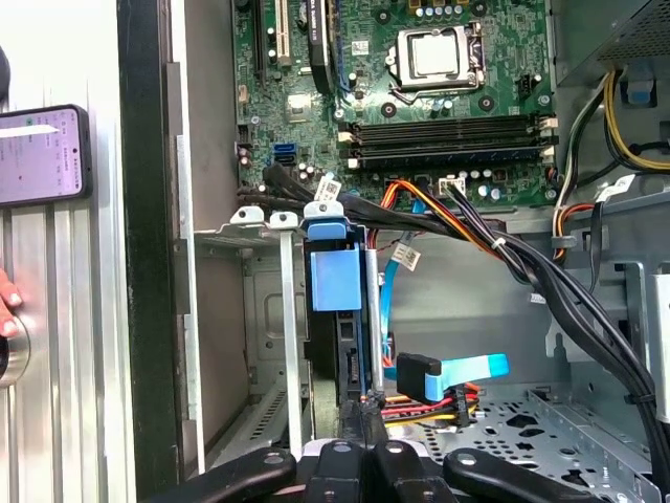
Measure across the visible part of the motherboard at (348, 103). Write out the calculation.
Actual size: about 24.5 cm
Edges: (237, 103), (553, 103)
Size in the image = 553 - 237 = 316 px
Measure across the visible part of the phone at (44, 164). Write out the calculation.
Actual size: about 7.8 cm
Edges: (40, 109), (47, 202)
Size in the image = sqrt((47 - 40)^2 + (202 - 109)^2) = 93 px
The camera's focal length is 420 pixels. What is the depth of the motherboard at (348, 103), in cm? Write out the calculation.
Depth = focal length * actual size / size in the image = 420 * 24.5 / 316 = 32.6 cm
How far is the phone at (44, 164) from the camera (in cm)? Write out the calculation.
Depth = focal length * actual size / size in the image = 420 * 7.8 / 93 = 35.2 cm
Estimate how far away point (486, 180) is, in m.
0.314
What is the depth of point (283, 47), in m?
0.316
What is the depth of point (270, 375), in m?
0.334
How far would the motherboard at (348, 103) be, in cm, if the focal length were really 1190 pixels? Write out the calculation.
Depth = focal length * actual size / size in the image = 1190 * 24.5 / 316 = 92.3 cm
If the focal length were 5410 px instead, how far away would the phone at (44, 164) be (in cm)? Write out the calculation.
Depth = focal length * actual size / size in the image = 5410 * 7.8 / 93 = 453.7 cm
